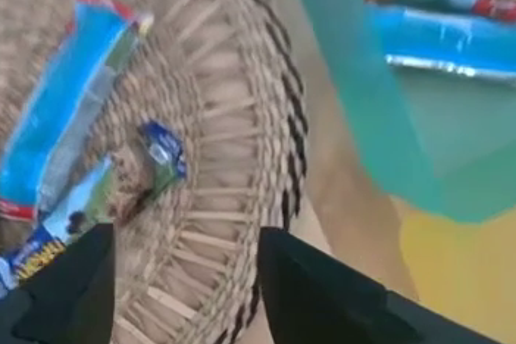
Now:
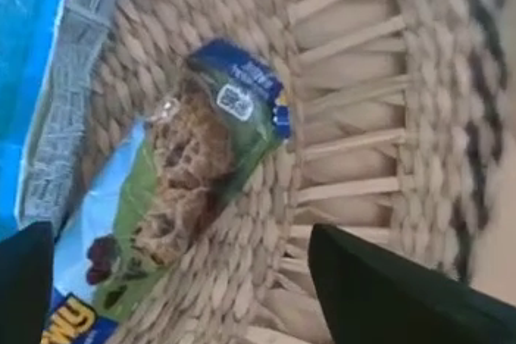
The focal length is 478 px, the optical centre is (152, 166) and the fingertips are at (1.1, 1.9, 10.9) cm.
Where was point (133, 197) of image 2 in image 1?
[98, 194]
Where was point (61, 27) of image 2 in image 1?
[80, 102]
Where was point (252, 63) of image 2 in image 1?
[171, 137]
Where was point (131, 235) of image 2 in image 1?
[93, 213]
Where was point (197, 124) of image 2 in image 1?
[137, 161]
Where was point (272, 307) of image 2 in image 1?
[164, 277]
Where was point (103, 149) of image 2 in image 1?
[86, 166]
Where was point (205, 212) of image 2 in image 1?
[133, 208]
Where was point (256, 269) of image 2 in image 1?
[158, 252]
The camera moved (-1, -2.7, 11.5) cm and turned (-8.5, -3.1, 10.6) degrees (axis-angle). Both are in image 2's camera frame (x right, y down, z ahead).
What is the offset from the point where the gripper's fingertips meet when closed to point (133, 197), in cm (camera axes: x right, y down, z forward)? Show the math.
Match in image 1: (98, 194)
Lens distortion: small
With the camera's turn undone = (98, 194) rotated by (8.5, 3.1, -10.6) degrees = (123, 130)
Disparity in y = 130 - 197 = -67 px
Pixels from centre = 130 - 166 = -36 px
Depth = (focal length * move down - pixels from centre * move ahead) / disparity = (478 * (-2.7) - (-36) * 11.5) / (-67) = (-1290.6 - (-414)) / (-67) = -876.6 / (-67) = 13.1 cm
Right of the camera = (x - centre x) * depth / focal length = (133 - 152) * 13.1 / 478 = -0.5 cm
Down from the camera = (y - centre y) * depth / focal length = (197 - 166) * 13.1 / 478 = 0.8 cm
Offset = (right, down, depth) - fingertips = (-0.5, 0.8, 13.1) - (1.1, 1.9, 10.9) = (-1.6, -1.1, 2.2) cm
Would the fingertips close on that exact spot? no
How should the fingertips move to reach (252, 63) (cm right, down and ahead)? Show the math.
Match in image 1: (171, 137)
Lens distortion: small
With the camera's turn undone = (171, 137) rotated by (8.5, 3.1, -10.6) degrees = (185, 59)
Disparity in x = 185 - 252 = -67 px
Pixels from centre = 185 - 152 = 33 px
Depth = (focal length * move right - pixels from centre * move ahead) / disparity = (478 * (-1) - 33 * 11.5) / (-67) = (-478 - 379.5) / (-67) = -857.5 / (-67) = 12.8 cm
Right of the camera = (x - centre x) * depth / focal length = (252 - 152) * 12.8 / 478 = 2.7 cm
Down from the camera = (y - centre y) * depth / focal length = (63 - 166) * 12.8 / 478 = -2.8 cm
Offset = (right, down, depth) - fingertips = (2.7, -2.8, 12.8) - (1.1, 1.9, 10.9) = (1.6, -4.7, 1.9) cm
Would the fingertips close on that exact spot? no
